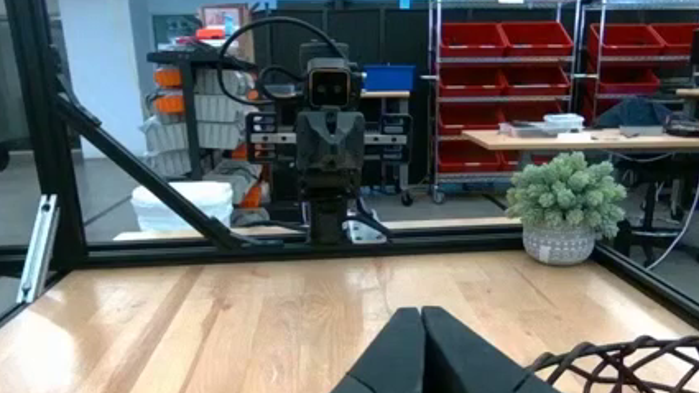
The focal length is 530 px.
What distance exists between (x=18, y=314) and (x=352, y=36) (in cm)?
421.9

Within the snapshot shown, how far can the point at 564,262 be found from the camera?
68.1 cm

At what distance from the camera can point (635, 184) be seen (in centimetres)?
314.1

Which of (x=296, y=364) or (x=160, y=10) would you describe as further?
(x=160, y=10)

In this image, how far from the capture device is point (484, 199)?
173.78 inches

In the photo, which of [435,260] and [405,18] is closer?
[435,260]

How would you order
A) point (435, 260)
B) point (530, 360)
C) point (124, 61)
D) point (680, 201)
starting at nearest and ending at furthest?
point (530, 360)
point (435, 260)
point (680, 201)
point (124, 61)

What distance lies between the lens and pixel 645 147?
251.4cm

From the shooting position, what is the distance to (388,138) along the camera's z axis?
0.671 metres

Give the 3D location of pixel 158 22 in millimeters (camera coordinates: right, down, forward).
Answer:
(-1865, -1698, 5385)

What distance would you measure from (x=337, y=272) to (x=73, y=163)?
0.383 m

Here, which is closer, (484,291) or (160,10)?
(484,291)

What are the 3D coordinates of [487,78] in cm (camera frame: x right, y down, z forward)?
(111.5, -94.6, 432.0)

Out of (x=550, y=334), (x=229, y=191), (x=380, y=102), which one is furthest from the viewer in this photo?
(x=380, y=102)

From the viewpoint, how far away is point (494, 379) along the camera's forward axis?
0.070 m

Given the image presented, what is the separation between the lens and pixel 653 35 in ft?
14.472

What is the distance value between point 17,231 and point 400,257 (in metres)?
3.320

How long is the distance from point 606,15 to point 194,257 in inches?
188.42

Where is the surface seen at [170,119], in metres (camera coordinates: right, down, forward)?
(-0.862, -0.368, 2.619)

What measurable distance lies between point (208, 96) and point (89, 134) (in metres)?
2.002

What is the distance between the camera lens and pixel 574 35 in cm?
439.4

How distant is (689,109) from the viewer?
3268mm

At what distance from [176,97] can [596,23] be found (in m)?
3.550
